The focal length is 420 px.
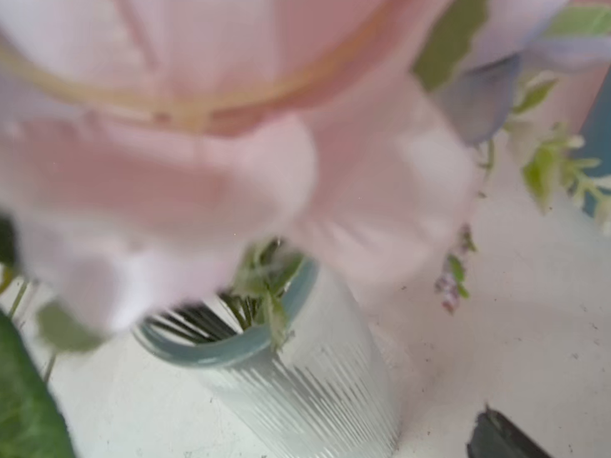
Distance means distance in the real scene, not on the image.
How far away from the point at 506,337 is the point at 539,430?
0.050 meters

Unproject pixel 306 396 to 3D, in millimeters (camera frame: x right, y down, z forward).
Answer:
(-1, 56, 158)

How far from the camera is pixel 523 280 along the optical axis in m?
0.305

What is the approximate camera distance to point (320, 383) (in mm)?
158

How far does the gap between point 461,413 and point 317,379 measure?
156mm

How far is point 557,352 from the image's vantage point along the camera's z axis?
0.911 feet

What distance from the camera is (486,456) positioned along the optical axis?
9.3 centimetres

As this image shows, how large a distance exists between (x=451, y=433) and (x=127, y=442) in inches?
8.72

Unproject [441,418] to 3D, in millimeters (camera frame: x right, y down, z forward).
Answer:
(81, 107, 274)

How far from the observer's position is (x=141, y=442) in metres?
0.306

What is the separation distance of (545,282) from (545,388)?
0.218ft

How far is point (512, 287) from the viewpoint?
30.4 centimetres

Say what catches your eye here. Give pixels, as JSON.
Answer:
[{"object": "clear ribbed vase", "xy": [311, 407]}, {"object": "blurred pale pink bloom", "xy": [179, 16]}]

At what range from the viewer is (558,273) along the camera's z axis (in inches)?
11.87

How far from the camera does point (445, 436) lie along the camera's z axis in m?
0.268
